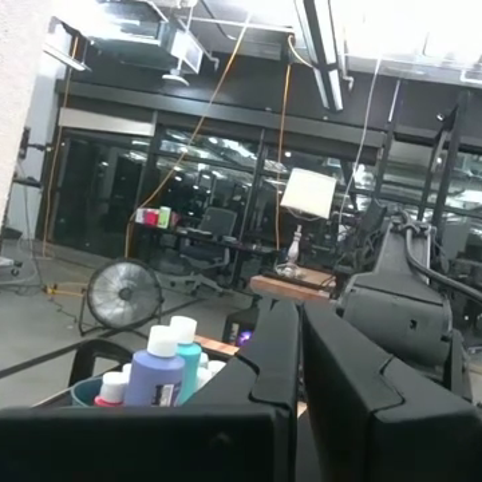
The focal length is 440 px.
On which side of the tall teal bottle located at [182, 323], left or right as the camera sees it, should a brace go so it doesn't tip when the gripper pulls it sideways?

right

If I poke the white cap located at [162, 346] on its left side, will it slide toward the centre of the photo?

yes

On which side of the white cap located at [162, 346], right or left as the camera sees it, should a brace go so it doesn't tip when the gripper pushes it sideways?

left

Suppose the blue labelled bottle located at [153, 388] gets nudged to the left in the picture; would it end up more centred?

no

